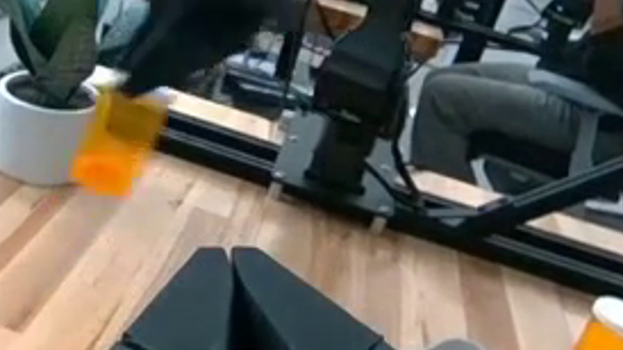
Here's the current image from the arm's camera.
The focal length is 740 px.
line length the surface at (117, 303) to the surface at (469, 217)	39.1 cm.
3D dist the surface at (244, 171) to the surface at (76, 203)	20.2 cm.
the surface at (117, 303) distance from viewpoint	52.3 cm.
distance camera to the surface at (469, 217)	77.6 cm.
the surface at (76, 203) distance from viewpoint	62.4 cm.
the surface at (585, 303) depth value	75.9 cm.
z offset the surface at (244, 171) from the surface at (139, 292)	22.9 cm.
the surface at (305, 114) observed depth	89.0 cm.
